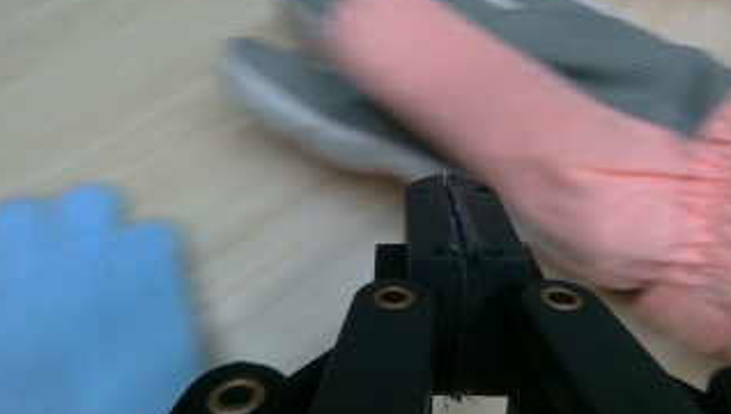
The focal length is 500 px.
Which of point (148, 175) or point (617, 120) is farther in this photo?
point (148, 175)

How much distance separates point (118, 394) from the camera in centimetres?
14.3

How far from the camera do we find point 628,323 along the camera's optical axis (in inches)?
5.55

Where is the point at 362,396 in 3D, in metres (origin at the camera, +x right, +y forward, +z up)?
(0.000, 0.055, -0.020)

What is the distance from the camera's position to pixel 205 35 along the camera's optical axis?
0.205m

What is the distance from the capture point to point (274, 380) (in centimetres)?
6.1

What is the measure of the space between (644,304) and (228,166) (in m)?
0.136

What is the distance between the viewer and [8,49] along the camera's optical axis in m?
0.209

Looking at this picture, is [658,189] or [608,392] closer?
[608,392]

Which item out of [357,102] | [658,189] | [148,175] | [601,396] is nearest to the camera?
[601,396]

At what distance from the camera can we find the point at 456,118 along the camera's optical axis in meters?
0.123

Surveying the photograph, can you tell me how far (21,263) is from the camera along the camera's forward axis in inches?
6.33

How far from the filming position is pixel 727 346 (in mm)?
116

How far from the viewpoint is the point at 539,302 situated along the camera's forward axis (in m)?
0.070

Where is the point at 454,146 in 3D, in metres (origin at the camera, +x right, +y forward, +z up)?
(0.023, 0.126, 0.016)

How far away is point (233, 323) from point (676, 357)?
0.418 ft

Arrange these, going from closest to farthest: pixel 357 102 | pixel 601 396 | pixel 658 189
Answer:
pixel 601 396, pixel 658 189, pixel 357 102

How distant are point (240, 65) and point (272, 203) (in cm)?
4.5

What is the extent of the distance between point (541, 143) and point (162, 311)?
4.63 inches

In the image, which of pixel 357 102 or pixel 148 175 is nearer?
pixel 357 102

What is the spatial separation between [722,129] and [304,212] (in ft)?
0.402

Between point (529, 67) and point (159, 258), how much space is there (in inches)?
4.87

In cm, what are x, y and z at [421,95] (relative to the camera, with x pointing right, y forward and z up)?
(1.4, 12.5, 2.8)
